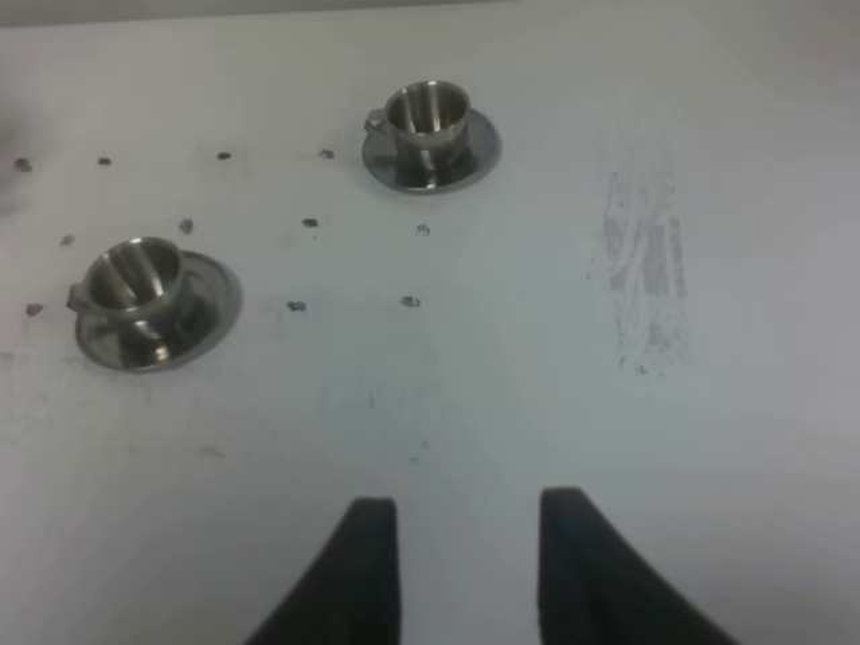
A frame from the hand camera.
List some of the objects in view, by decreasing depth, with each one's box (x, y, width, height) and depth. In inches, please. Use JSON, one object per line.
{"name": "metal saucer", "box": [363, 109, 138, 86], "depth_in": 22.2}
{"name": "metal cup", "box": [364, 81, 106, 91], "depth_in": 22.2}
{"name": "metal saucer", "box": [75, 251, 167, 121], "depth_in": 19.7}
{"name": "metal cup", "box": [67, 238, 127, 103], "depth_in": 19.2}

